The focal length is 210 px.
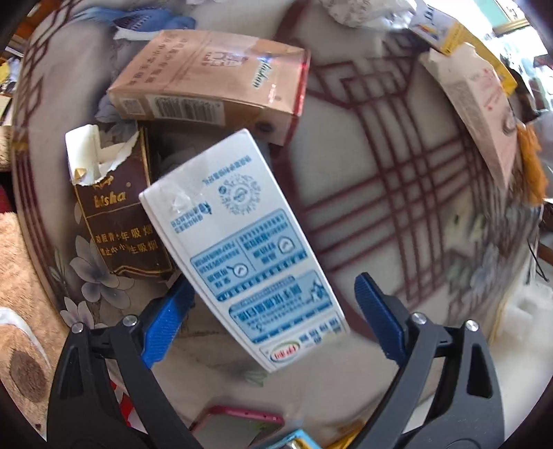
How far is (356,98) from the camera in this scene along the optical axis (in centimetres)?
11.2

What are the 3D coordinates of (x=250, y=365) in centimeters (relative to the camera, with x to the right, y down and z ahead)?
(-1.9, 11.5, 13.5)

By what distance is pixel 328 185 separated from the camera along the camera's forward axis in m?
0.12

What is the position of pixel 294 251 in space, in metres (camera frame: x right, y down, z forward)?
(0.007, 0.013, 0.082)

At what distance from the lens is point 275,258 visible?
0.267ft

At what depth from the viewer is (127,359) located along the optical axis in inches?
1.71

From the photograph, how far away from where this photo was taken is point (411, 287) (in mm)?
141

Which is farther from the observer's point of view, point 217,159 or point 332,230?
point 332,230

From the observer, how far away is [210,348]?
0.13 meters

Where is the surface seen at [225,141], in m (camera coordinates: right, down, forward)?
(-0.018, -0.027, 0.072)

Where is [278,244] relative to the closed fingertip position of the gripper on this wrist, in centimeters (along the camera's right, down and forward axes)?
(0.0, -2.6, -4.9)

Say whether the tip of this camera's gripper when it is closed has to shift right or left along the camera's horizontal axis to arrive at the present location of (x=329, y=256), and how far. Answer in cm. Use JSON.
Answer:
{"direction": "right", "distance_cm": 3.2}

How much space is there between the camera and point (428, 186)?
0.13m

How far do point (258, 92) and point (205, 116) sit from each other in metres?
0.03

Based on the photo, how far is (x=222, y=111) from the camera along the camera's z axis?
7.4 centimetres

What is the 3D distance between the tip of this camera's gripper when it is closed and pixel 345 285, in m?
0.05

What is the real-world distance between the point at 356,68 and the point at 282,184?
0.315 feet

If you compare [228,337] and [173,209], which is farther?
[228,337]

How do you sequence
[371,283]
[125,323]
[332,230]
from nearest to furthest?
[125,323], [371,283], [332,230]

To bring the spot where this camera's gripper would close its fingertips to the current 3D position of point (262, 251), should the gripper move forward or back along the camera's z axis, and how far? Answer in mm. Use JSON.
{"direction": "back", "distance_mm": 49}

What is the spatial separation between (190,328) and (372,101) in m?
0.20

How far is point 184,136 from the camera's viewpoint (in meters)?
0.10

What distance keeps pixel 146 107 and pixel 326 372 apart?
224 mm

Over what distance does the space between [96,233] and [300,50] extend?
0.471ft

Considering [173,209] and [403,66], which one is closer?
[173,209]

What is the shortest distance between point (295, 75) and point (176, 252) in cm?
8.8

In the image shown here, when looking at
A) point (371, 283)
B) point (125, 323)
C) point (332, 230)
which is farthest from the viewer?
point (332, 230)
